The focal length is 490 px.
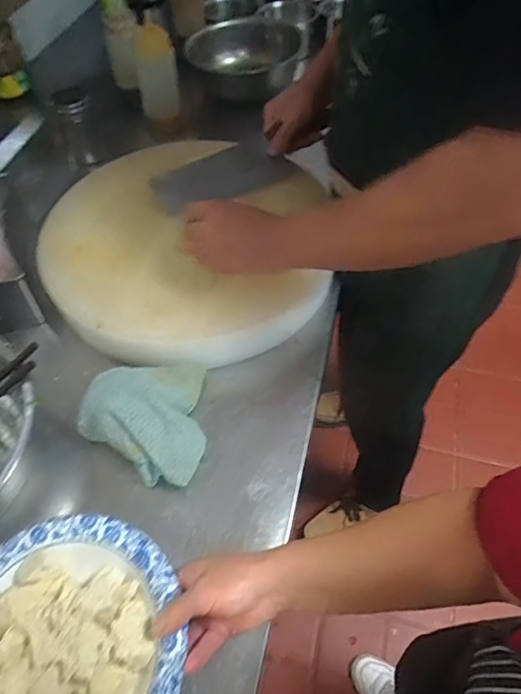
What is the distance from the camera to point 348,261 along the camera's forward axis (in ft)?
1.548

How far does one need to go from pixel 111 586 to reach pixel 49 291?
0.361m

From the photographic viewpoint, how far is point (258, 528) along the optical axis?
1.645 feet

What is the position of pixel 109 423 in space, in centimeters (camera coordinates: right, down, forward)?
(-15.7, 8.0, 50.7)

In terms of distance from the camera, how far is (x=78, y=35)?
1037mm

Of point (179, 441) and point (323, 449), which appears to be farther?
point (323, 449)

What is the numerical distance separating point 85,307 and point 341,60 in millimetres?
417

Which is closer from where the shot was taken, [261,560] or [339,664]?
[261,560]

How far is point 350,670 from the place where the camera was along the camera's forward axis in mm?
1030

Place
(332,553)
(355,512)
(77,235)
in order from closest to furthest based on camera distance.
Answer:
(332,553)
(77,235)
(355,512)

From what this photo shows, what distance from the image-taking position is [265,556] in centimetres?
41.0

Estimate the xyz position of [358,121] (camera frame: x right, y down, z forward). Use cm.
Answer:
(12.0, -27.6, 59.5)

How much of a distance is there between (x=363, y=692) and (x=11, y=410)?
93.9 centimetres

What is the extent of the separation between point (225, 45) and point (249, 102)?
152mm

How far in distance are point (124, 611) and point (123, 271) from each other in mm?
385

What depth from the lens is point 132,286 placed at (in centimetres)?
60.5

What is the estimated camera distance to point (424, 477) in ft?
4.633

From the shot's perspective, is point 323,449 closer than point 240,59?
No

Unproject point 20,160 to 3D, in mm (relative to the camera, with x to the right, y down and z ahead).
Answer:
(-449, -349, 909)

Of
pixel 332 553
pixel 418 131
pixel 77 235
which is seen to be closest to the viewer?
pixel 332 553

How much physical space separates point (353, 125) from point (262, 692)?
109.5 centimetres

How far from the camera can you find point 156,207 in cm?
69.1

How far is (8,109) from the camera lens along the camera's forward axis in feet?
3.309
